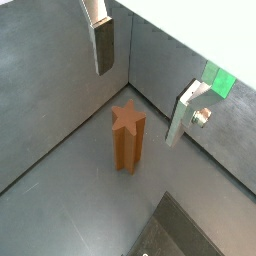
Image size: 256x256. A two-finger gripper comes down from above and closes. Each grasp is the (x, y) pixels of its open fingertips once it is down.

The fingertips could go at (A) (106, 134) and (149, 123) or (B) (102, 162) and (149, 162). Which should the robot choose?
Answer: A

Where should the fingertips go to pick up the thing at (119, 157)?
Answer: [[105, 131], [150, 133]]

